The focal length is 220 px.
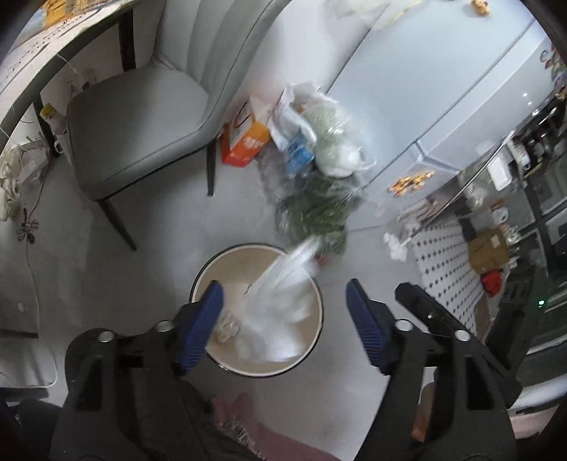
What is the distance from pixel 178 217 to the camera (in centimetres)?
77.5

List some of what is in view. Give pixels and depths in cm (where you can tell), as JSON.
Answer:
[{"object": "round cream trash bin", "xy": [319, 301], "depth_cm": 39.9}, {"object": "white crumpled tissue", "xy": [279, 304]}]

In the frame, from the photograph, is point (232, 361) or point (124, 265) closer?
point (232, 361)

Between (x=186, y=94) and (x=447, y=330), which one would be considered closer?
(x=447, y=330)

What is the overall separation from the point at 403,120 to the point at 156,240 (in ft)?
3.101

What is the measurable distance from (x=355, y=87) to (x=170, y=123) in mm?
686

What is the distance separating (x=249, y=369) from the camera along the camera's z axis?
309 millimetres

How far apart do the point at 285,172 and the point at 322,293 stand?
1.682 ft

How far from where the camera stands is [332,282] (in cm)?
92.4

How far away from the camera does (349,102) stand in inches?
29.22

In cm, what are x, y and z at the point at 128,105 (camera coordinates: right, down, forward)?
(-38.7, -30.6, 38.0)

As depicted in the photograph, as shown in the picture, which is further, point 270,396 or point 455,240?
point 455,240

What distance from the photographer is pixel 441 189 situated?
1027mm

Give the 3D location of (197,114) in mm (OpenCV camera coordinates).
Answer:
(-206, -272, 445)

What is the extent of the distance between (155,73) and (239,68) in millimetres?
372

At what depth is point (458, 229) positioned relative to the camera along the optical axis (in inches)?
68.19

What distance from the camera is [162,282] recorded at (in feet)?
2.185

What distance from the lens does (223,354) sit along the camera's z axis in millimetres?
324
